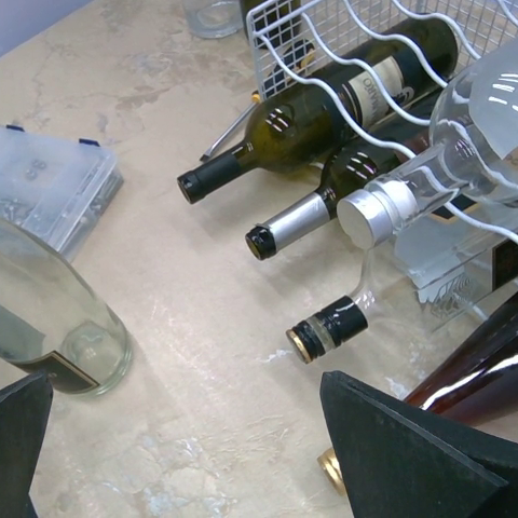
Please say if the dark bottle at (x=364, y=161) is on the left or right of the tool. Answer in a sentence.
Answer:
I'd say right.
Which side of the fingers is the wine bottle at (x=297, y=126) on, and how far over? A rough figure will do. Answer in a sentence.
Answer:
My estimate is 10 centimeters to the right.
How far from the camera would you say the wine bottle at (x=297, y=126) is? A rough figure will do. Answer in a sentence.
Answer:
It's roughly 43 centimeters from the lens.
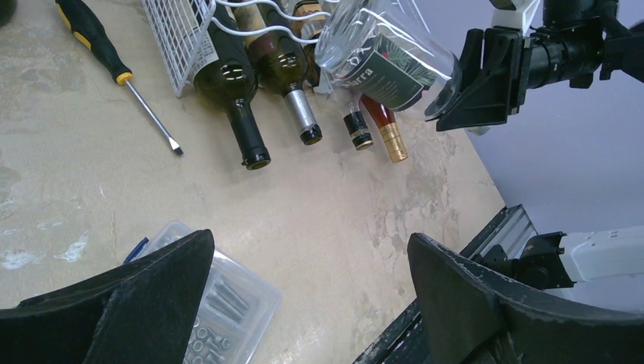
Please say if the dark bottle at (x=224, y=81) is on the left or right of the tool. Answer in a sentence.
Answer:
I'd say left.
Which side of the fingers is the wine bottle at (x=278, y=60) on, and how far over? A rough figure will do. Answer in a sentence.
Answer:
My estimate is 6 centimeters to the left.
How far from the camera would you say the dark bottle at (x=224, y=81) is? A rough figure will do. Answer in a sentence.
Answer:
It's roughly 36 centimeters from the lens.
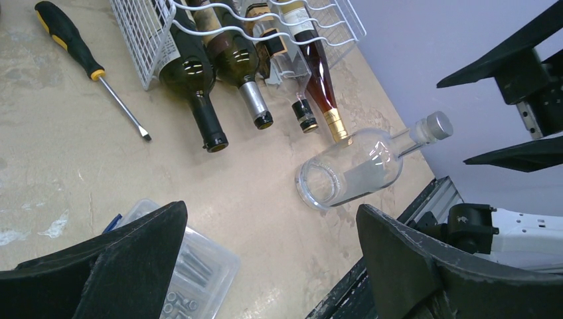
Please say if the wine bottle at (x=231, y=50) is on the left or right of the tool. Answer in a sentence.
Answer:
I'd say left.
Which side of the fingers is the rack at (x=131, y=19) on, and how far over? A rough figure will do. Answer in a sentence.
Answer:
My estimate is 20 centimeters to the left.
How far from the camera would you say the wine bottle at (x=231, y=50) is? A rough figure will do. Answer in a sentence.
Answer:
It's roughly 43 centimeters from the lens.
